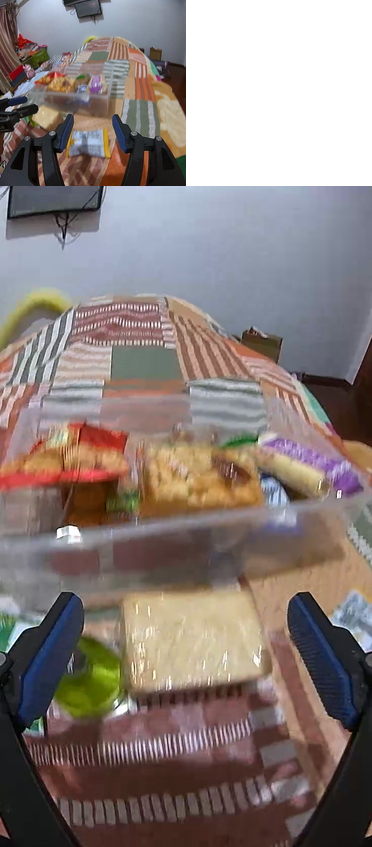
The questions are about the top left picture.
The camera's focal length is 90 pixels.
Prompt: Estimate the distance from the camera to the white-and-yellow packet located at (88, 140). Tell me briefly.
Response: The white-and-yellow packet located at (88, 140) sits about 0.149 meters away.

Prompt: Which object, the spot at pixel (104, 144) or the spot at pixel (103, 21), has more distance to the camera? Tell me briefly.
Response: The spot at pixel (103, 21), it's more distant.

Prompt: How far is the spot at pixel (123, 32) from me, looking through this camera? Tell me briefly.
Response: 1.180 meters.

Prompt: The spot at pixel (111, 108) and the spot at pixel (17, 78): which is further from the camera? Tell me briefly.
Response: That's the spot at pixel (17, 78).

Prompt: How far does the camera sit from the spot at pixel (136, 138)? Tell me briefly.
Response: I'd estimate 0.064 meters.

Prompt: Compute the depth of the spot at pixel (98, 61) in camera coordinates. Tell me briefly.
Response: The depth is 0.456 meters.

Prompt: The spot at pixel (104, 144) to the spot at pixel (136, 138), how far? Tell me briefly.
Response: Just about 0.100 meters.

